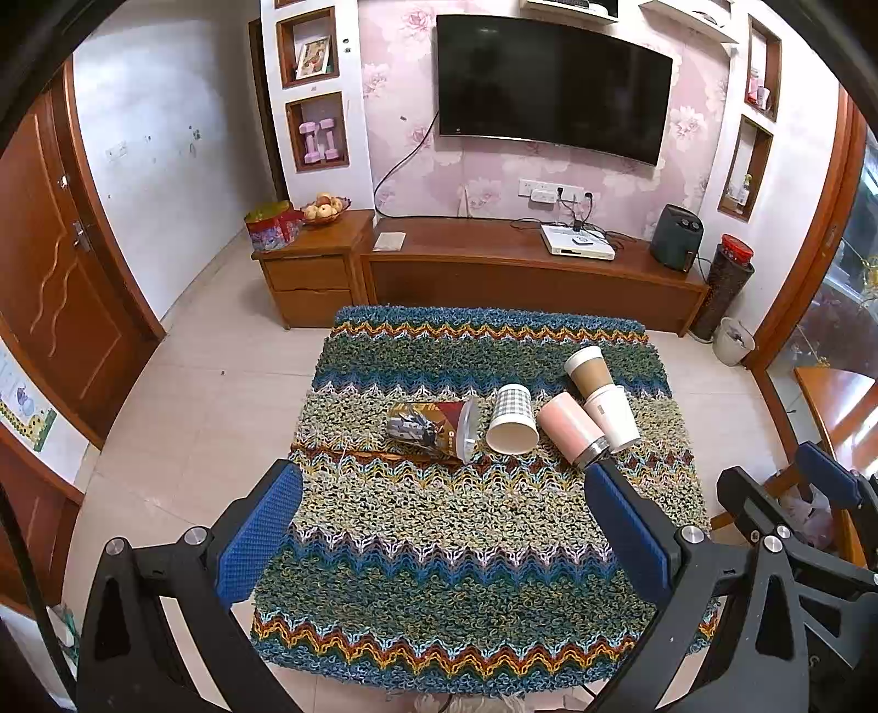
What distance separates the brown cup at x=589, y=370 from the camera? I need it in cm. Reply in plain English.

The brown cup at x=589, y=370 has a depth from the camera of 48.9 cm.

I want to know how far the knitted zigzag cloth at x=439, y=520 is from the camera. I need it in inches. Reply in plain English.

The depth of the knitted zigzag cloth at x=439, y=520 is 15.8 in.

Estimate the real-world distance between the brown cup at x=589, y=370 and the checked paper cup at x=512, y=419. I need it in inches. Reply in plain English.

The brown cup at x=589, y=370 and the checked paper cup at x=512, y=419 are 6.6 in apart.

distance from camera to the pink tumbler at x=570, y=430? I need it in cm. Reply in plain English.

The pink tumbler at x=570, y=430 lies at roughly 42.6 cm from the camera.

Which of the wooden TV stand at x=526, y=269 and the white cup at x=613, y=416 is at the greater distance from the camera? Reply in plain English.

Seen from the camera, of the wooden TV stand at x=526, y=269 and the white cup at x=613, y=416 the further one is the wooden TV stand.

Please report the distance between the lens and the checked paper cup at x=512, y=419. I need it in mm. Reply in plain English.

Measured from the camera, the checked paper cup at x=512, y=419 is 418 mm away.

